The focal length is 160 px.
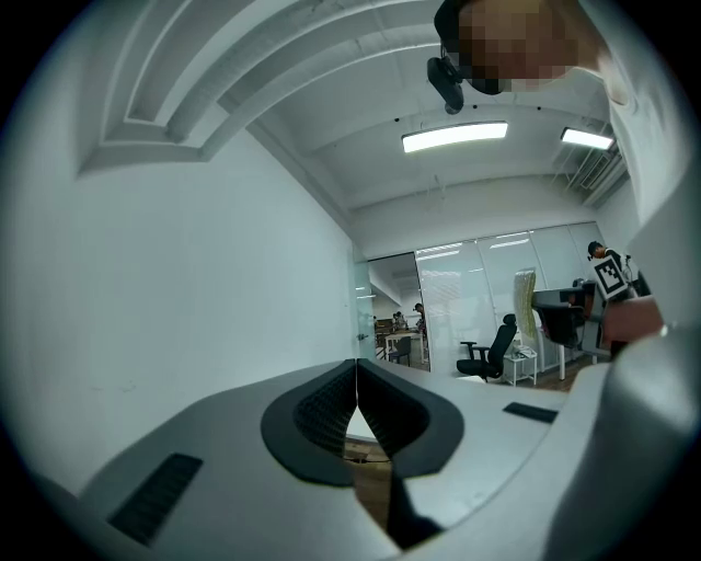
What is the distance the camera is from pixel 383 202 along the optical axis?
127.05 inches

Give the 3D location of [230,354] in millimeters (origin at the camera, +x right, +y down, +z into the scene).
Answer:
(-613, 386, 675)

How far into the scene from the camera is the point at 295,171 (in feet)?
5.62

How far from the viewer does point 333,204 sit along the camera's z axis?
263.5cm

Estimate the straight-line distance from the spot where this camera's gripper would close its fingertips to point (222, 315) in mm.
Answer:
876

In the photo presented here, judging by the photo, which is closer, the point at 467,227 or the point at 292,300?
the point at 292,300

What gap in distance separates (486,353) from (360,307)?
2113 millimetres

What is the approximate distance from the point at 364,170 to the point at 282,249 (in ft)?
6.78

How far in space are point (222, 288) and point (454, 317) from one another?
287.0 centimetres

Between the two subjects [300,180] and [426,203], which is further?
[426,203]

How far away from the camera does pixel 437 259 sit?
104.70 inches

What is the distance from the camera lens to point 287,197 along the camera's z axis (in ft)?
4.21

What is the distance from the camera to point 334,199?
2.56m

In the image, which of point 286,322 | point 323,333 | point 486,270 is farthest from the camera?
point 486,270

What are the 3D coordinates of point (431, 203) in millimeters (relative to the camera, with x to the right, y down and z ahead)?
(1508, -1438, 2855)

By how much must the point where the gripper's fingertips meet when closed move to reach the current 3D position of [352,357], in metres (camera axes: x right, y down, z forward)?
(-0.015, 0.977, 1.889)

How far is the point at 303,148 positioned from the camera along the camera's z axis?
1707mm

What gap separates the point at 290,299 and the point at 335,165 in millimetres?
2171

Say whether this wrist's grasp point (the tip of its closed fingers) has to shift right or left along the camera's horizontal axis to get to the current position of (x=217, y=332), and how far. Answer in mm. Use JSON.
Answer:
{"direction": "left", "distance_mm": 655}

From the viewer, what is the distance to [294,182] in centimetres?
139.7

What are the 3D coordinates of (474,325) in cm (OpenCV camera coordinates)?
(192.1, 76.2, 220.3)

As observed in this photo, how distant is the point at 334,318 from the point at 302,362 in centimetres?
65.1

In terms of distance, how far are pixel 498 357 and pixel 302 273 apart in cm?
244.0

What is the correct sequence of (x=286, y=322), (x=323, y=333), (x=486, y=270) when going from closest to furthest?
(x=286, y=322) < (x=323, y=333) < (x=486, y=270)

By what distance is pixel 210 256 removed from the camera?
66.3 centimetres

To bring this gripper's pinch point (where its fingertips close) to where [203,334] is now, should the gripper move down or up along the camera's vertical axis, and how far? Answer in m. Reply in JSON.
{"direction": "down", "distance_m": 0.204}
